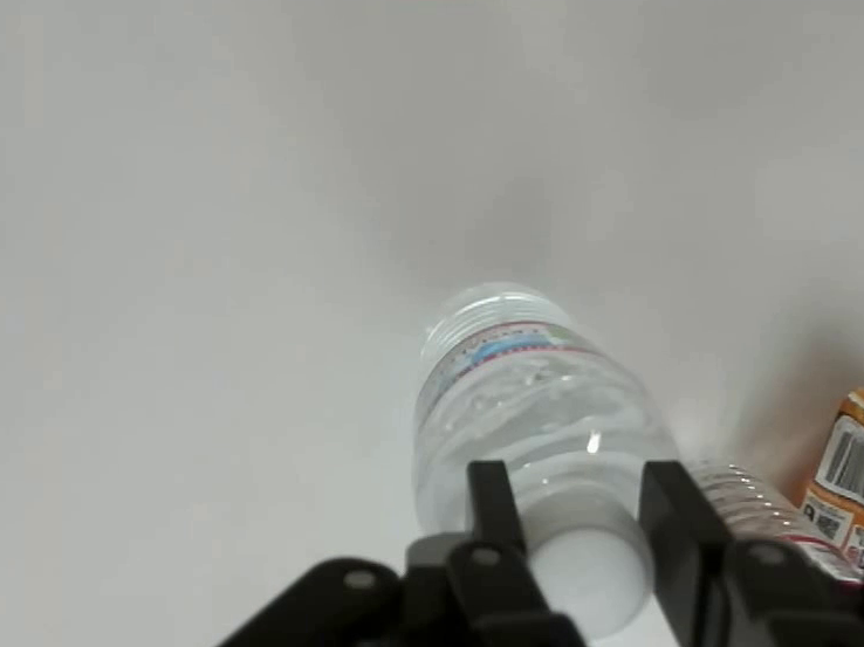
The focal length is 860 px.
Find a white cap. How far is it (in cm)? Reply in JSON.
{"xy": [587, 542], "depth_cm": 15.5}
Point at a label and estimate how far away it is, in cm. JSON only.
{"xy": [519, 337], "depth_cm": 21.7}
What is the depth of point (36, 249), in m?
0.374
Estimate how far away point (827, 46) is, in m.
0.345
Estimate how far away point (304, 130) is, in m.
0.358
